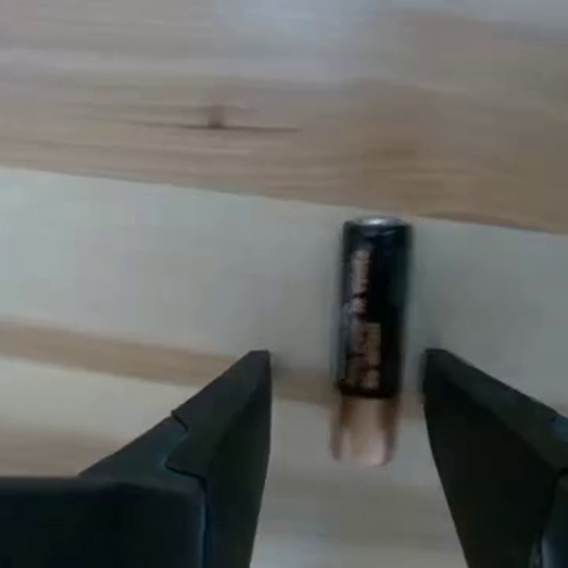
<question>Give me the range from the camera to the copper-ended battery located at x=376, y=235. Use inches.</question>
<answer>~3.8 in.</answer>
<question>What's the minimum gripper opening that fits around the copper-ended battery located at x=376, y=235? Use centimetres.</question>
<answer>~1.3 cm.</answer>
